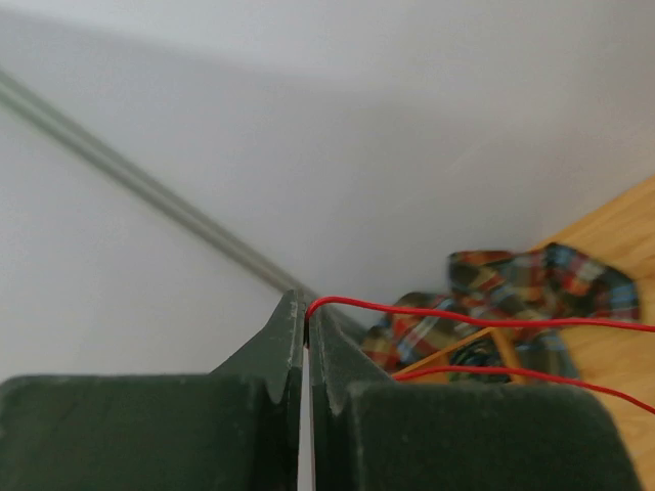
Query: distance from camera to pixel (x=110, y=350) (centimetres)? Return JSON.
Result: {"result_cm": 47.4}
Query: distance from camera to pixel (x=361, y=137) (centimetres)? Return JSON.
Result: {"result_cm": 62.4}
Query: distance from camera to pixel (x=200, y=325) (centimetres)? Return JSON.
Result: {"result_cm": 58.6}
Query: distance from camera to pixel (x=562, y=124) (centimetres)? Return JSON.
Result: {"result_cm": 63.2}
